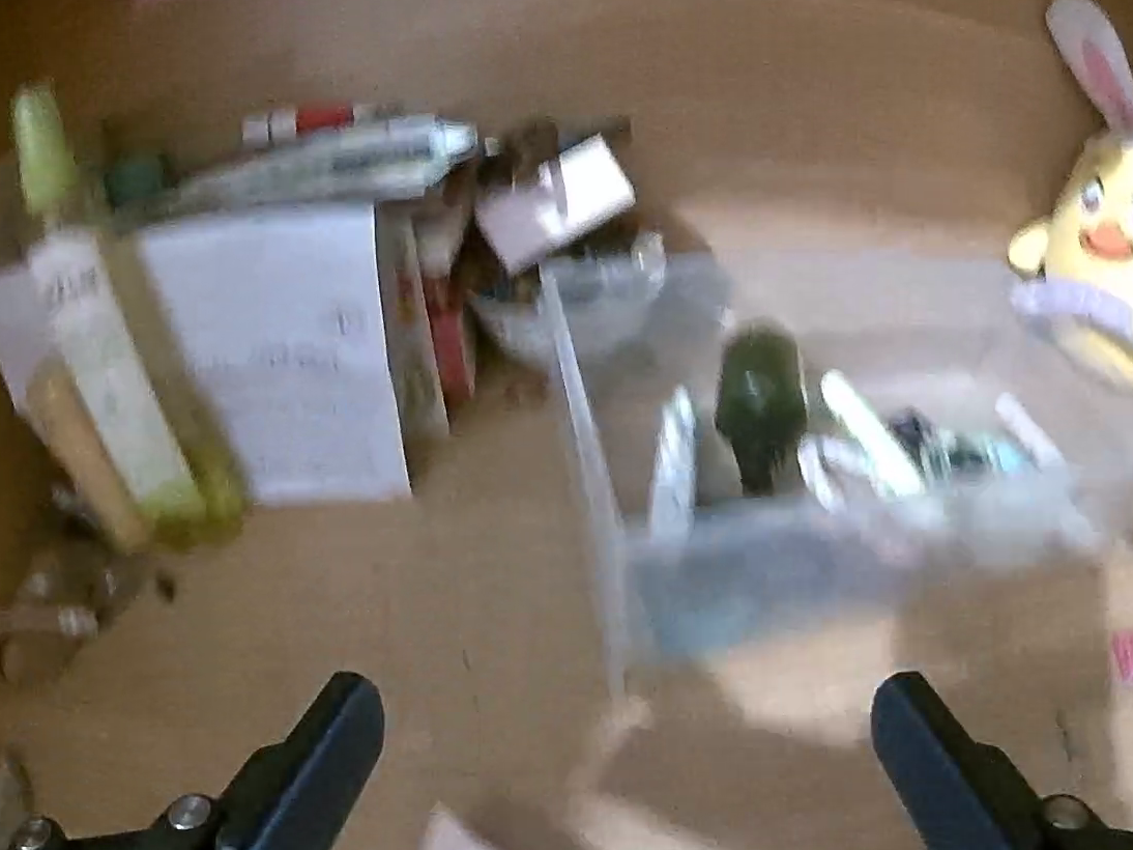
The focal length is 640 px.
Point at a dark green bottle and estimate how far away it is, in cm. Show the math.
Pixel: (763, 387)
Edge pixels: (716, 411), (807, 411)
Size in the image = 807 − 716 = 91 px
Actual size ≈ 3.9 cm
Depth = focal length × actual size / size in the image = 640 × 3.9 / 91 = 27.4 cm
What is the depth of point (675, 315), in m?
0.289
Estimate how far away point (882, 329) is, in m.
0.315
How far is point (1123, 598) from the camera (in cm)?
22.7
